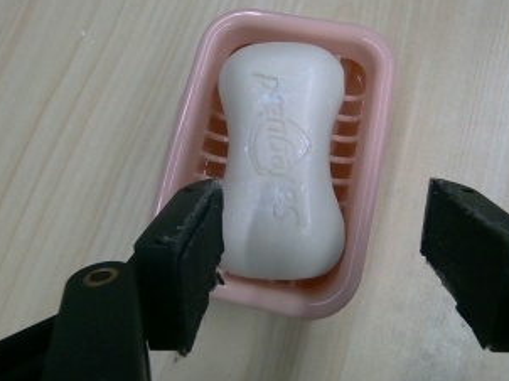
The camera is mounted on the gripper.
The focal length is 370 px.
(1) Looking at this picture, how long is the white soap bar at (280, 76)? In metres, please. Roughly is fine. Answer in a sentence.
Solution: Along its longest axis, the white soap bar at (280, 76) measures 0.09 metres.
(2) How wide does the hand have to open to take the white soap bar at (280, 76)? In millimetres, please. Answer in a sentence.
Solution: The estimated width of the white soap bar at (280, 76) is 36 millimetres.
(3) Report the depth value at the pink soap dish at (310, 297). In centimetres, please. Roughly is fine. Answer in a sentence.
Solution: The pink soap dish at (310, 297) is at a depth of 14 centimetres.
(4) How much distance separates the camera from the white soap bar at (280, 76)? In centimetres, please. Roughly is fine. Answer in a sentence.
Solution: The white soap bar at (280, 76) appears at a camera distance of 13 centimetres.
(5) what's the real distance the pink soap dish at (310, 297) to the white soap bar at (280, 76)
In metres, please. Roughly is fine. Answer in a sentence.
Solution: Measured point to point, the pink soap dish at (310, 297) and the white soap bar at (280, 76) are 0.08 metres apart.
